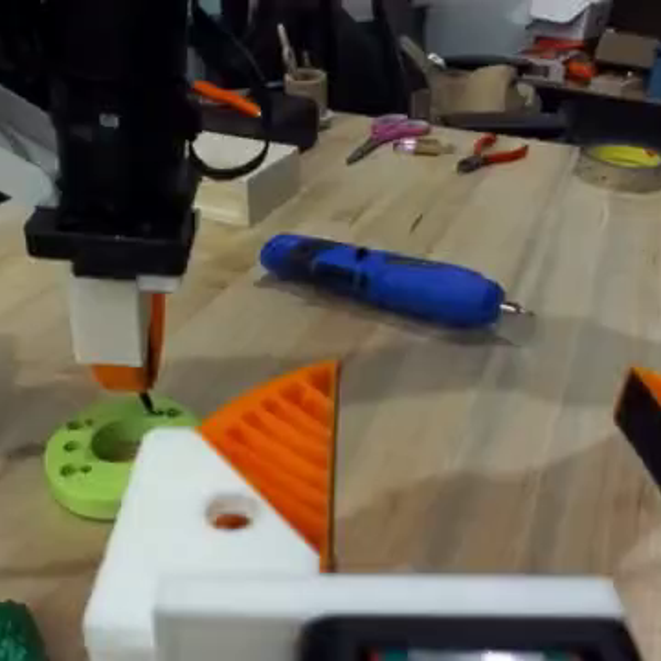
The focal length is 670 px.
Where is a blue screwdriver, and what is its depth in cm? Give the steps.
Location: (436, 292)
Edges: (262, 257), (527, 310)
Size in the image = √((527 − 262)² + (310 − 257)²) = 270 px
Actual size ≈ 22.4 cm
Distance from the camera = focal length × actual size ÷ size in the image = 670 × 22.4 ÷ 270 = 55.6 cm
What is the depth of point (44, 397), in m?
0.448
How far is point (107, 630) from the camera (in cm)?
12.2
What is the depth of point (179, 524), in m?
0.137
